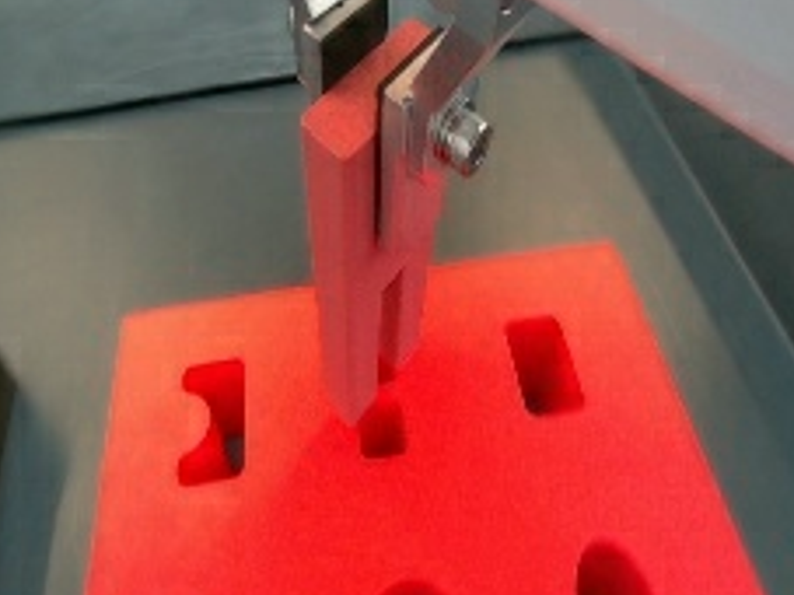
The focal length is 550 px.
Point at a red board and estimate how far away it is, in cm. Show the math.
Pixel: (536, 502)
Edges: (103, 500), (718, 500)
Apparent span = 718 - 103 = 615 px
Physical span ≈ 22.8 cm
Depth = focal length · physical span / apparent span = 550 · 22.8 / 615 = 20.4 cm
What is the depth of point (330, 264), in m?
0.149
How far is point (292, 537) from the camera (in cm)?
19.8
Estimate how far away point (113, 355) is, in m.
0.301
